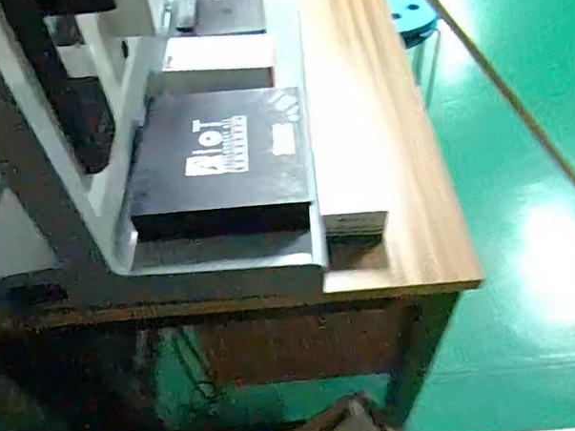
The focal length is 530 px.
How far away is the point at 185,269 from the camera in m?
0.608

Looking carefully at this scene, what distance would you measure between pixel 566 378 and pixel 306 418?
0.871 metres

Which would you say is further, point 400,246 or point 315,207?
point 400,246

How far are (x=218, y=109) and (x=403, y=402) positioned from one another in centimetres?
71.0

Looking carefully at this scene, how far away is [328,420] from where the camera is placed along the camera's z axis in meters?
1.094

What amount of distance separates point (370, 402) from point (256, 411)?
0.778 ft

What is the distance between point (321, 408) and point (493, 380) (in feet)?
2.469

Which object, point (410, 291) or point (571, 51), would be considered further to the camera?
point (571, 51)

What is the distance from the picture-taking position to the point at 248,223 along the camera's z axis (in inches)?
24.09

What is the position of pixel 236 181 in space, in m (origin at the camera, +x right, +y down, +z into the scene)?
(-0.059, -0.040, 0.624)

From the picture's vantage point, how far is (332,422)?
3.583 ft

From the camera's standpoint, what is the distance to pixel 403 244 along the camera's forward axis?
1.698m

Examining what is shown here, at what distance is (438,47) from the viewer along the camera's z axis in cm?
172.8

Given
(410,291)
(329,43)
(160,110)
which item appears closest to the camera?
(410,291)

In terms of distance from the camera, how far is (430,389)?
166.2 centimetres

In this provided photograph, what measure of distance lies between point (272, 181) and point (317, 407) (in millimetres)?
660

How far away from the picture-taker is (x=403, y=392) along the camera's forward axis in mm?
1065

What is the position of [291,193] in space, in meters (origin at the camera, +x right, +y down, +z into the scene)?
(0.004, -0.025, 0.599)

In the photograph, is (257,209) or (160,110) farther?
(160,110)

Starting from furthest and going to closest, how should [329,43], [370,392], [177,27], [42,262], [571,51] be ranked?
[571,51] → [329,43] → [370,392] → [177,27] → [42,262]

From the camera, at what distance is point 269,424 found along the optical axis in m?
1.101

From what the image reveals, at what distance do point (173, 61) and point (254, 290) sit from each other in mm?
375

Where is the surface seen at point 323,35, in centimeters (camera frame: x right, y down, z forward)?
(10.6, -52.3, 155.1)
